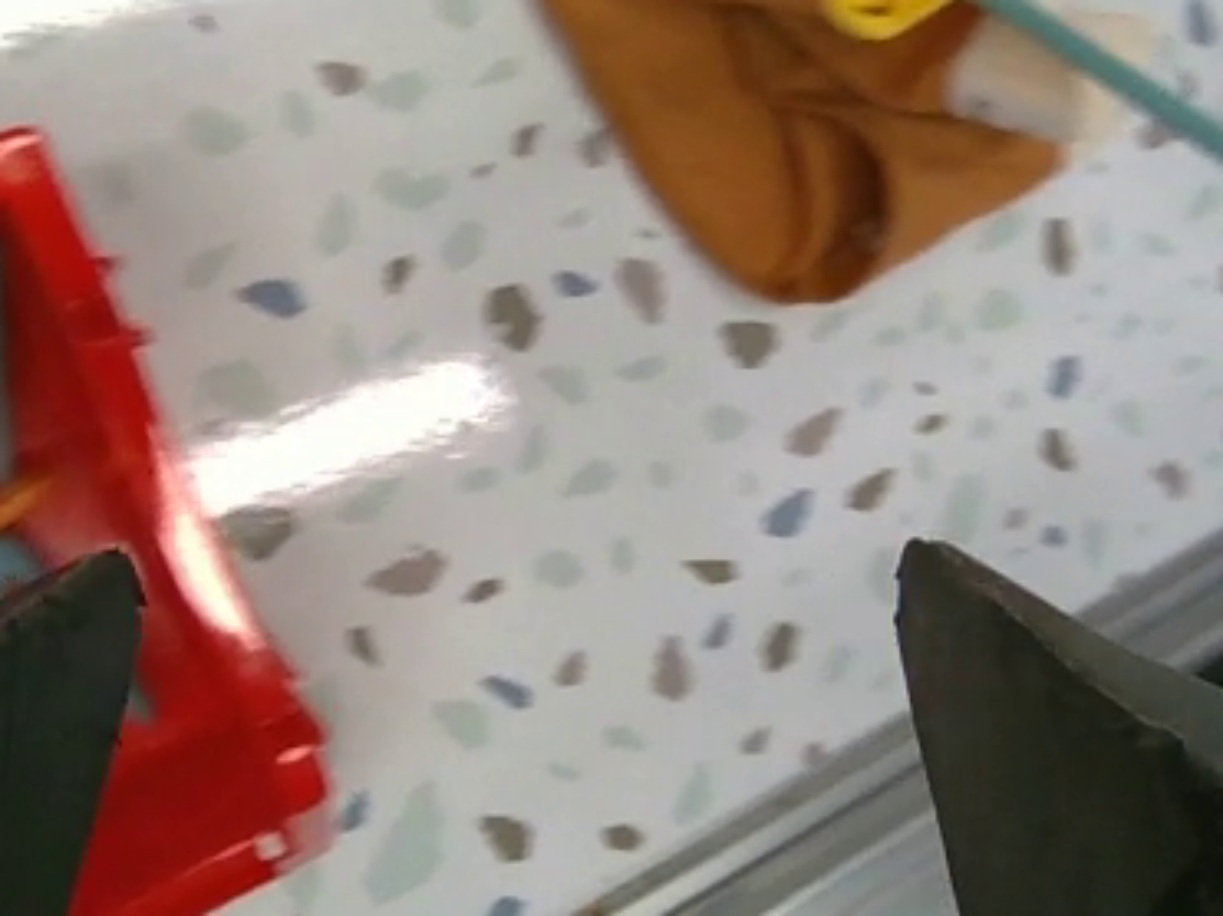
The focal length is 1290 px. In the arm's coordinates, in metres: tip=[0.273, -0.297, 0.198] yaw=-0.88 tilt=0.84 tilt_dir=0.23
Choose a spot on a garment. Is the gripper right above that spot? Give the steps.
Garment: pixel (736, 47)
Where the gripper would land: (208, 375)
Offset right in the image ≈ 0.149 m
Offset up in the image ≈ 0.087 m
Image right, in the arm's axes = (cos(yaw), sin(yaw)) = (cos(-0.88), sin(-0.88)) = (0.637, -0.771)
Image up, in the arm's axes = (-sin(yaw), cos(yaw)) = (0.771, 0.637)
Move = offset right × image right + offset up × image up = 0.149 × (0.637, -0.771) + 0.087 × (0.771, 0.637) = (0.162, -0.059) m
Target = tip + move = (0.273, -0.297) + (0.162, -0.059) = (0.435, -0.356) m
Distance to move = √(0.162² + (-0.059)²) = 0.172 m
Lined up (within 0.02 m)? 0.172 ≥ 0.02, so no
